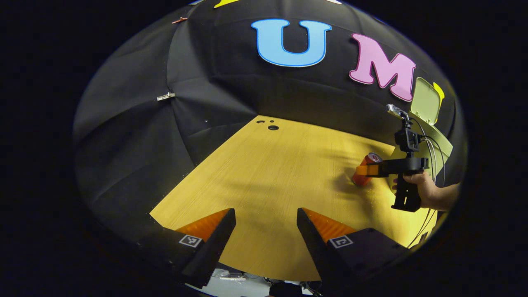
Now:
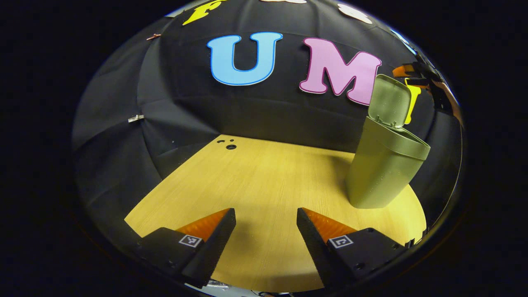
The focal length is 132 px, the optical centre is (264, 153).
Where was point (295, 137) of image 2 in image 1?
[338, 123]
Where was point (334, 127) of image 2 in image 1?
[374, 117]
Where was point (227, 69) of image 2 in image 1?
[276, 50]
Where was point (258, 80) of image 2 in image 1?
[309, 64]
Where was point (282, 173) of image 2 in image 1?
[331, 158]
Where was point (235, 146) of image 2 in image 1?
[277, 127]
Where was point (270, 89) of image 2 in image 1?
[319, 74]
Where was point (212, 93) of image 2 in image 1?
[256, 72]
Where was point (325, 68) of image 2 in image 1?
[372, 62]
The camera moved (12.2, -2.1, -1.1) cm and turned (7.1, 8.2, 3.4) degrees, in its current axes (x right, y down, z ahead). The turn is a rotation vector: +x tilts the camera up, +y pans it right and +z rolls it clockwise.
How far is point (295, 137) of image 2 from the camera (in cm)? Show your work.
Match in image 1: (338, 123)
Lens distortion: too large to triangulate
Depth ≈ 65.1 cm
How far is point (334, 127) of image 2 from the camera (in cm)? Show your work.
Match in image 1: (374, 117)
Lens distortion: too large to triangulate
Depth ≈ 56.0 cm
